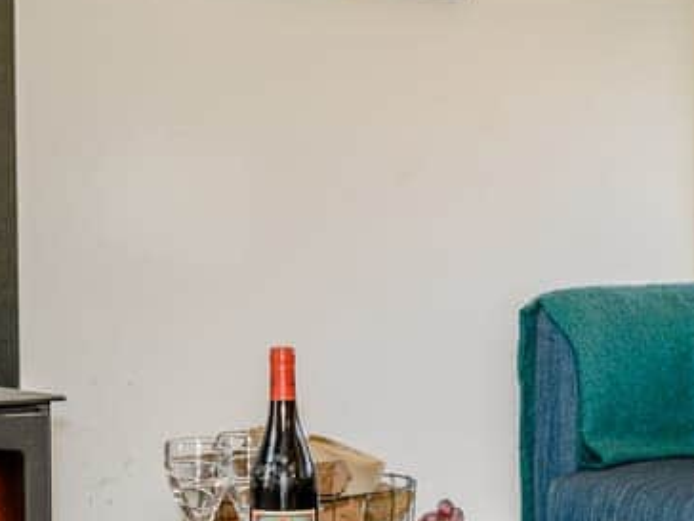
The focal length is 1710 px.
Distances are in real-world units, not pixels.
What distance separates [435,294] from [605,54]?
0.78 m

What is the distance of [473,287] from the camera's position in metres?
3.98

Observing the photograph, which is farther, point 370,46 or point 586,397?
point 370,46

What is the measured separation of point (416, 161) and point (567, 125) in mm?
460

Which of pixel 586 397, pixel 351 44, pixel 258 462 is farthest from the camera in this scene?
pixel 351 44

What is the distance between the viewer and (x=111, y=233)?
3.45 m

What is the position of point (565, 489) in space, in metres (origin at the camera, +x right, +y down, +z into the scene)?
(0.39, 0.41, 3.06)

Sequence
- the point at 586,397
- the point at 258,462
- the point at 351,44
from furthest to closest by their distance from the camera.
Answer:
the point at 351,44
the point at 586,397
the point at 258,462

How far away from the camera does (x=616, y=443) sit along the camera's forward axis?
10.2 feet

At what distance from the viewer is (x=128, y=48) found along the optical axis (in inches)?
137

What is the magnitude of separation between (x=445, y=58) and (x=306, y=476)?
6.49 ft

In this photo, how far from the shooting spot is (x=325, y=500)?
315 centimetres

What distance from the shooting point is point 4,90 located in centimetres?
318

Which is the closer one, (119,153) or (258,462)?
(258,462)

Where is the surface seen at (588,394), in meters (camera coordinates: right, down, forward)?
(0.44, 0.24, 3.10)

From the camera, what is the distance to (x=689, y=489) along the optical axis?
2849mm

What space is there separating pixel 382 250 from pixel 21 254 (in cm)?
88

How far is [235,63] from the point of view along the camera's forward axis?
11.9ft

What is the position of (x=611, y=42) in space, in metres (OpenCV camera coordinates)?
(0.65, -0.53, 4.22)

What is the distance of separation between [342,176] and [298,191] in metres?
0.12

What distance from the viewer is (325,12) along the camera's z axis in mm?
3756

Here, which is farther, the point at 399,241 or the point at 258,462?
the point at 399,241

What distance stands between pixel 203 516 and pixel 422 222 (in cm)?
188
